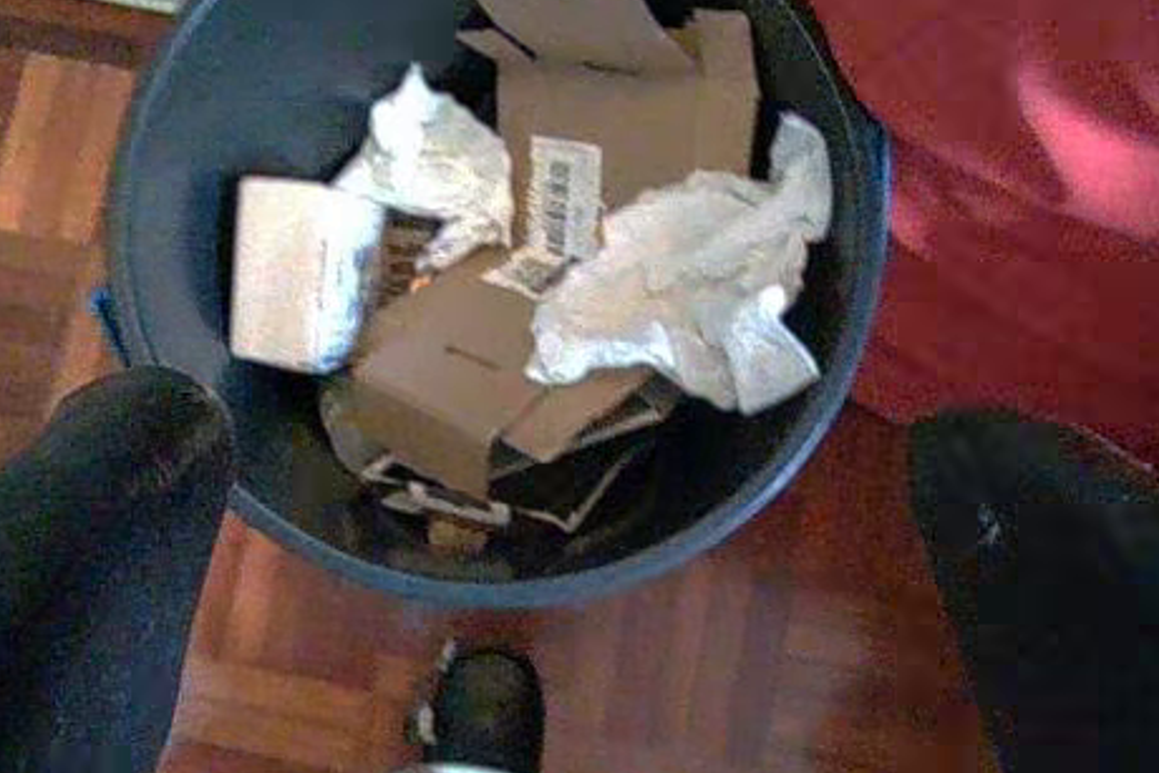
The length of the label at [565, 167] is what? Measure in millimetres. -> 57mm
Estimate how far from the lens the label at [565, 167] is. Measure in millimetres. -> 499mm
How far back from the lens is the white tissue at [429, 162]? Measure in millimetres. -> 519mm
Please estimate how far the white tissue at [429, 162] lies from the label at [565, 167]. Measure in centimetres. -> 7.2cm
